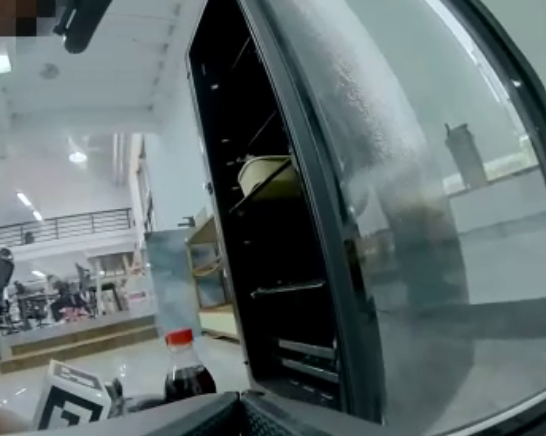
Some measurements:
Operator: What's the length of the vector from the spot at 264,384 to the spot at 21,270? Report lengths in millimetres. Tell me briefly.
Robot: Roughly 6833 mm in a straight line.
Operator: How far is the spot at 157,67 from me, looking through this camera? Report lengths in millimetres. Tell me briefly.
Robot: Maybe 2541 mm.
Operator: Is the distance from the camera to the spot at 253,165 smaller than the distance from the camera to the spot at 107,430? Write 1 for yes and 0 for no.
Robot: 0
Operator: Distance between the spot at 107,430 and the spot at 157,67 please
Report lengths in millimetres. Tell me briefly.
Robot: Around 3385 mm, point to point.
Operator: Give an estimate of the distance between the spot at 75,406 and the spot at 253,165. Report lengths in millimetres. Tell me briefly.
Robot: Roughly 448 mm.
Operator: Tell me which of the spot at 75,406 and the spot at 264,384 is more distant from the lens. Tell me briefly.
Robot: The more distant is the spot at 264,384.
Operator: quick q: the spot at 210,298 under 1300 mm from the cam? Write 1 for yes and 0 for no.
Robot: 0
